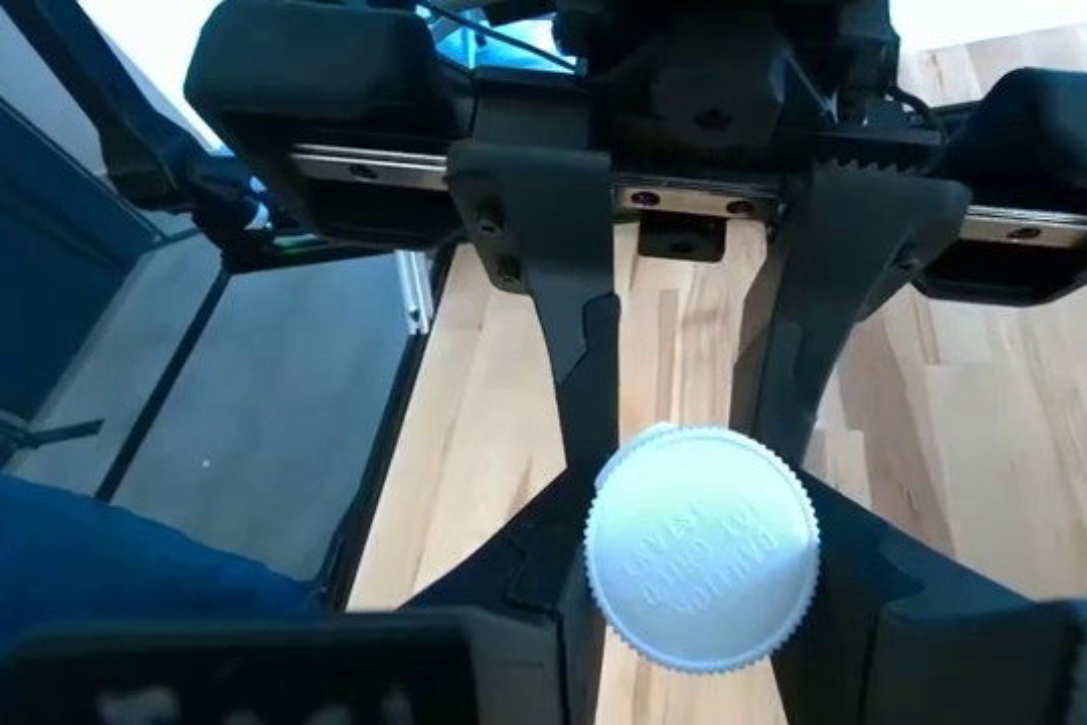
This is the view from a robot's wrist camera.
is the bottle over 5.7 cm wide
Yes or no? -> no
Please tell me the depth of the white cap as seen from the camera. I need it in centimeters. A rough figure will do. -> 7 cm
